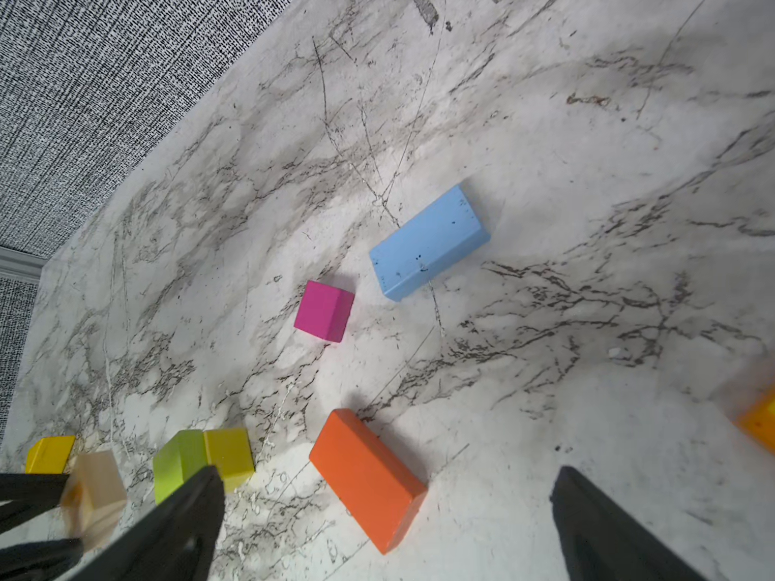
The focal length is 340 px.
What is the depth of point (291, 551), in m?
0.19
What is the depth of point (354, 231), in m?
0.23
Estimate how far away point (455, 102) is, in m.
0.20
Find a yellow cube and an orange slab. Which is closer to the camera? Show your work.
Yellow cube: pixel (50, 454), depth ≈ 37.6 cm
Orange slab: pixel (366, 478), depth ≈ 16.1 cm
Comparison: 16.1 < 37.6
Answer: orange slab
